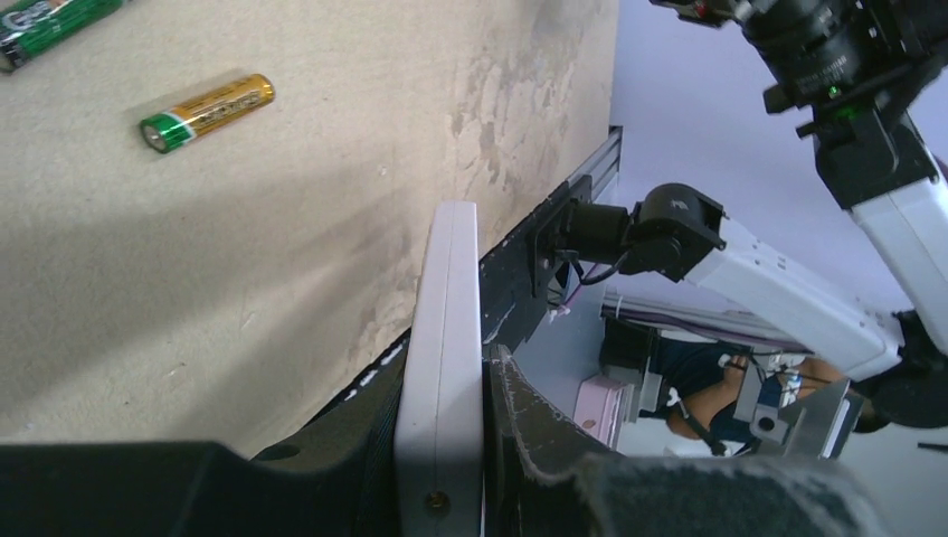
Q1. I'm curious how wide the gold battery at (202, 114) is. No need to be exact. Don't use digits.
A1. ten millimetres

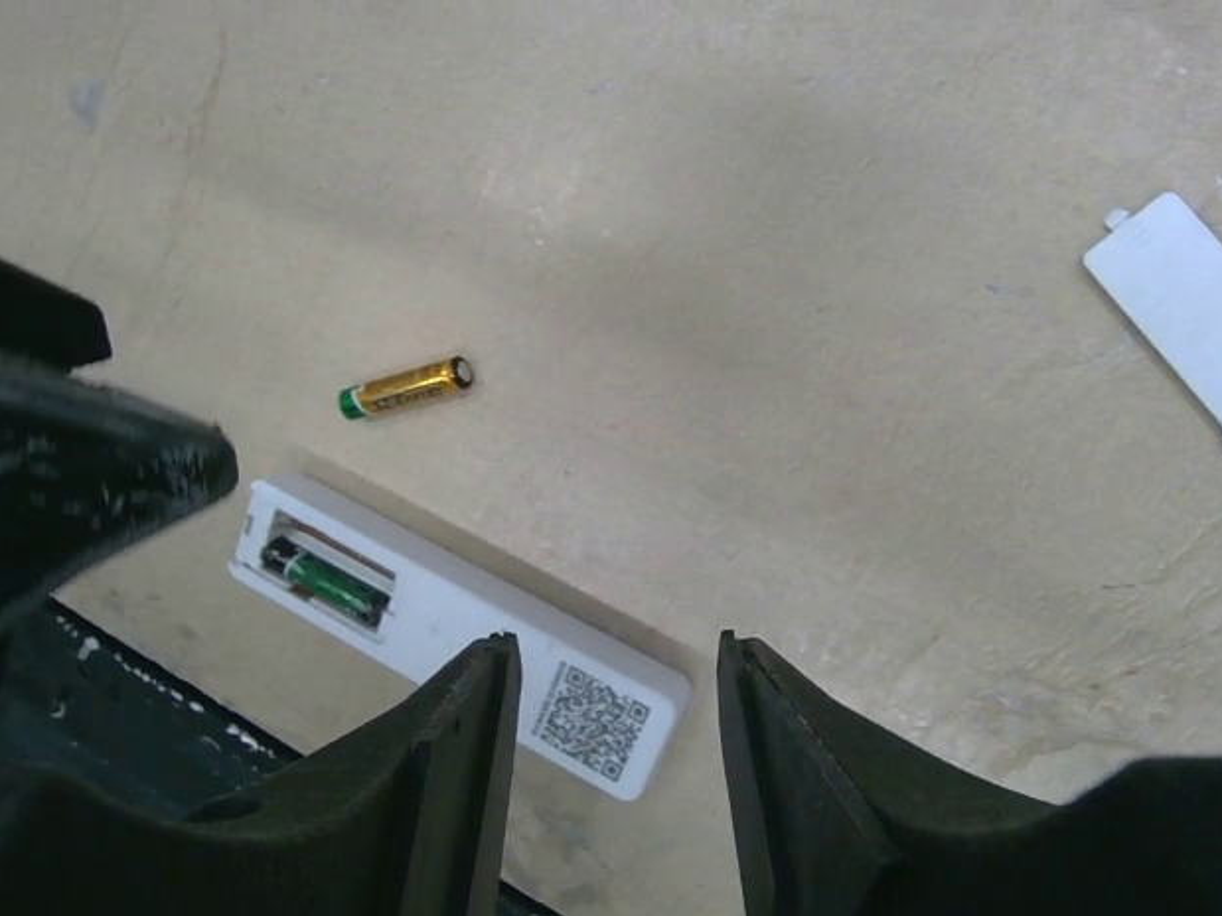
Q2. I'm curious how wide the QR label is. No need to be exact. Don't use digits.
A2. twenty-eight millimetres

